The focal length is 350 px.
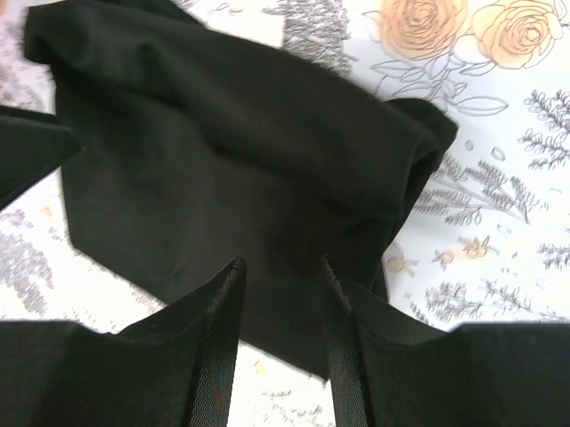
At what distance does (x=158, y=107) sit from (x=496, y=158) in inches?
7.23

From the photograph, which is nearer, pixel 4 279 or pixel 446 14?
pixel 446 14

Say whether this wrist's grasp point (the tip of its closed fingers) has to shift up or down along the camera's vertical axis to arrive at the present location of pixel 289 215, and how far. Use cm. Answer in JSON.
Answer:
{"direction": "up", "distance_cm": 2.0}

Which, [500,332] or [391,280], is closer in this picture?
[500,332]

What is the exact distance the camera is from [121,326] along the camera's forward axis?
329 mm

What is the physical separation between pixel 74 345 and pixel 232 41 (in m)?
0.152

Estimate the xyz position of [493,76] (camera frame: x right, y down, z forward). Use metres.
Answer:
(0.093, -0.063, 0.154)

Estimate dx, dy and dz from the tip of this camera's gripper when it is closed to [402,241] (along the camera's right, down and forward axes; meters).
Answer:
(0.066, -0.006, 0.044)

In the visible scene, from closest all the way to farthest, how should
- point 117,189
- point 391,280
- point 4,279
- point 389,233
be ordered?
point 389,233 < point 391,280 < point 117,189 < point 4,279

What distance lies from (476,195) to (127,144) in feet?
0.681

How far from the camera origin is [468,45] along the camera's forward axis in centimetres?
15.4

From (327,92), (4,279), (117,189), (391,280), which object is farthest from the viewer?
(4,279)

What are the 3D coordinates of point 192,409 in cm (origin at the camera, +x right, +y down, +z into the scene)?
(-1.9, 3.9, 6.9)

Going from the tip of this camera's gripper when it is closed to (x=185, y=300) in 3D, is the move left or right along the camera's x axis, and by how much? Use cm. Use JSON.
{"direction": "left", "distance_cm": 2.6}

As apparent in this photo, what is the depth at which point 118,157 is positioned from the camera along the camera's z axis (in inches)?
9.23

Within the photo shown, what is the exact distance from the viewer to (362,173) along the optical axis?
130 millimetres

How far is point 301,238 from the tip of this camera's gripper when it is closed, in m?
0.050

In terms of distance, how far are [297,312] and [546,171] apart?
0.497 feet

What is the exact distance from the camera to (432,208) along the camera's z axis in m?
0.182

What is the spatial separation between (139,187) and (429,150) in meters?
0.191

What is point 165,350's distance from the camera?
0.168 ft

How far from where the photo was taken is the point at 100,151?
9.26 inches

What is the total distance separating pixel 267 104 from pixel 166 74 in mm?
57

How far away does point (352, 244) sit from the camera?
0.583ft

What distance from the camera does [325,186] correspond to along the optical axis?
14.2 centimetres

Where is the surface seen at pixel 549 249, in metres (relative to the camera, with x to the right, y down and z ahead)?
(0.126, 0.015, 0.165)

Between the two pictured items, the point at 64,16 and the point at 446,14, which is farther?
the point at 64,16
